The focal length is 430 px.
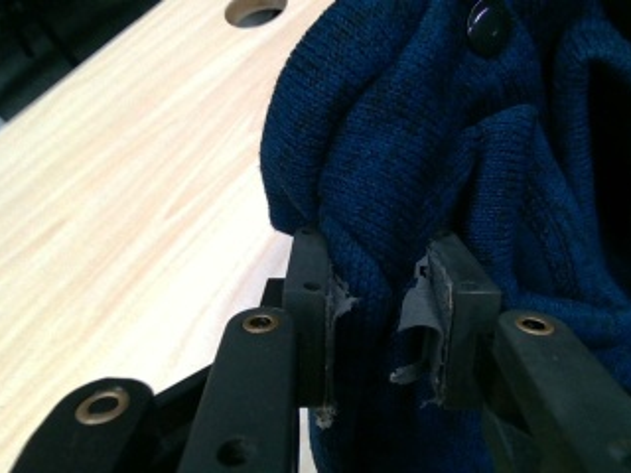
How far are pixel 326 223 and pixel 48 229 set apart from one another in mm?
234

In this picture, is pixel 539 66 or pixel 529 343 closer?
pixel 529 343

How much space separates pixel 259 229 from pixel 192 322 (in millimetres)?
58

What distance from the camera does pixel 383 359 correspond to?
3.53 inches

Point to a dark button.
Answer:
[488, 22]

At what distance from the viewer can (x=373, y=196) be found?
0.08m

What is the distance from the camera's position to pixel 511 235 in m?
0.09

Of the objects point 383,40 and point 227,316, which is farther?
point 227,316

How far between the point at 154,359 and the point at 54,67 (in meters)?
1.71

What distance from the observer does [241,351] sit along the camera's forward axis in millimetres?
64

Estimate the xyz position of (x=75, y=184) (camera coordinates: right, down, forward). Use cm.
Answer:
(-15.1, -3.3, 27.6)

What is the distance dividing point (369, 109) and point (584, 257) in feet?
0.20

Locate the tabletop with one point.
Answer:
(255,8)

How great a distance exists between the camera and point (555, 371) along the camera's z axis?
55 mm

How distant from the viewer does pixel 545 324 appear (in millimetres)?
65

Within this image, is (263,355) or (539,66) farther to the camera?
(539,66)

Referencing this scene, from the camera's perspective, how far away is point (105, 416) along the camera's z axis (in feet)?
0.19

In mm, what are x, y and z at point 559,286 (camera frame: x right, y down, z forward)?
(56, 12, 96)

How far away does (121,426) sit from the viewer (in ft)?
0.18
